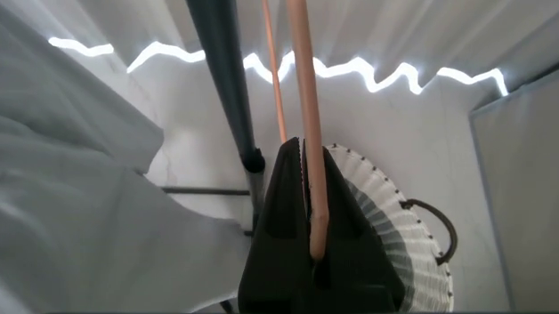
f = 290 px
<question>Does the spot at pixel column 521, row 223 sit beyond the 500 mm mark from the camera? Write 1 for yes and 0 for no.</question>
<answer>1</answer>
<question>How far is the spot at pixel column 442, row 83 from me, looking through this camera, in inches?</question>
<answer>~49.6 in</answer>
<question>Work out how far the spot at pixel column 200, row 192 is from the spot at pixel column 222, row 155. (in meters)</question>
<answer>~0.162 m</answer>
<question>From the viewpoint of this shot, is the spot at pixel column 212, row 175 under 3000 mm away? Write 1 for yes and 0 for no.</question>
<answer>1</answer>
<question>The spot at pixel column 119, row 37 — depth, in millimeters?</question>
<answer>~1049 mm</answer>
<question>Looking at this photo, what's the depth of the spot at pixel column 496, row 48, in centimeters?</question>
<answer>~105.1 cm</answer>
